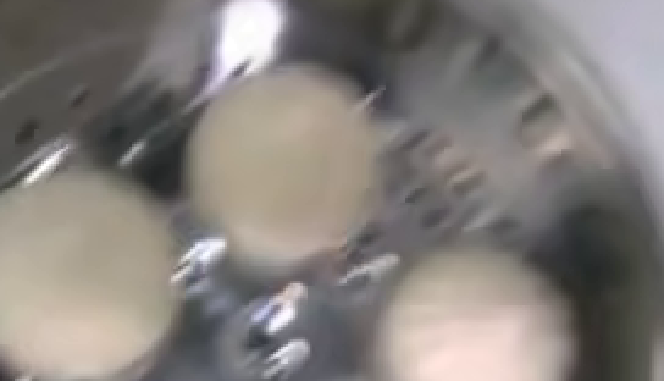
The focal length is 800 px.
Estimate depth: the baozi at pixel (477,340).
About 11.4 inches.
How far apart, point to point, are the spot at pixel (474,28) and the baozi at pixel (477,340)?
About 5.0 inches.
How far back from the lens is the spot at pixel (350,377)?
About 12.3 inches.
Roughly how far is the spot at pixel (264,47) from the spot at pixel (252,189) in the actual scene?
About 2.9 inches.
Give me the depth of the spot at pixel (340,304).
About 12.6 inches.
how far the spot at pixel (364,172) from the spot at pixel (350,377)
About 3.2 inches.
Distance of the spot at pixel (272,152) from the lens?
About 12.2 inches.
